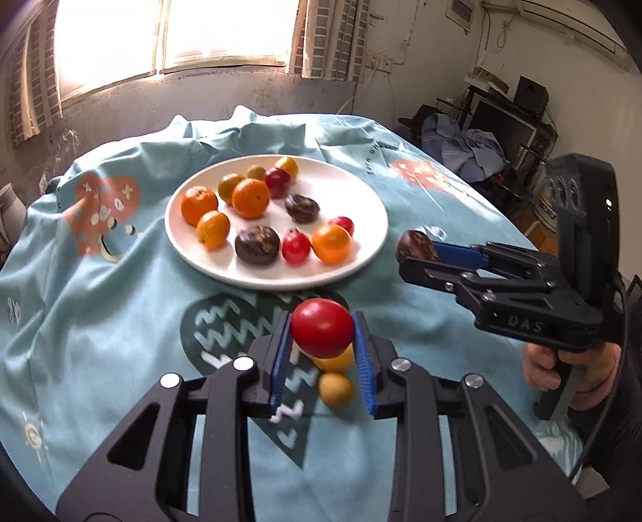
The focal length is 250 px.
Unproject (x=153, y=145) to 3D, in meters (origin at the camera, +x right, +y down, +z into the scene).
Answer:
(-0.255, -0.165, 0.284)

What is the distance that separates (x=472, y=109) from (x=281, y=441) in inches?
69.90

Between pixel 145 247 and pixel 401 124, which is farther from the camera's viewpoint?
pixel 401 124

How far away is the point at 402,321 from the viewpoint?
8.30 inches

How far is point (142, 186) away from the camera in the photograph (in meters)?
0.268

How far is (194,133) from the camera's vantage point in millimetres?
408

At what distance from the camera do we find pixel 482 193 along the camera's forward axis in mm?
866

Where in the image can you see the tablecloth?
(100,305)

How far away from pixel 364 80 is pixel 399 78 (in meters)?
0.241

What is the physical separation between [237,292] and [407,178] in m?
0.362

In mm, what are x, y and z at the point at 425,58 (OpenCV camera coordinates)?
(596, -1115, 966)

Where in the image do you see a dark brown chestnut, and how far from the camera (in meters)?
(417, 245), 0.162 meters

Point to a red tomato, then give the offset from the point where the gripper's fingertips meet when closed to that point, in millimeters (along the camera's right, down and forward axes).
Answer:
[322, 331], offset (1, -1, -27)

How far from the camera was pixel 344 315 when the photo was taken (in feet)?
0.361

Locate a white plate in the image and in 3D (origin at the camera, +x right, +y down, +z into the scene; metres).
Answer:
(353,177), at (0.047, -0.109, 0.335)

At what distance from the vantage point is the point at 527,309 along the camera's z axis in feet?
0.277

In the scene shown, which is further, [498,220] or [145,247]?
[498,220]

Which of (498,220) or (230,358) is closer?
(230,358)

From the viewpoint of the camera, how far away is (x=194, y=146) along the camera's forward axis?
1.060 feet

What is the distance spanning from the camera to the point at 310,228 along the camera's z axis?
0.934ft

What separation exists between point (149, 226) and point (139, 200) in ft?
0.244
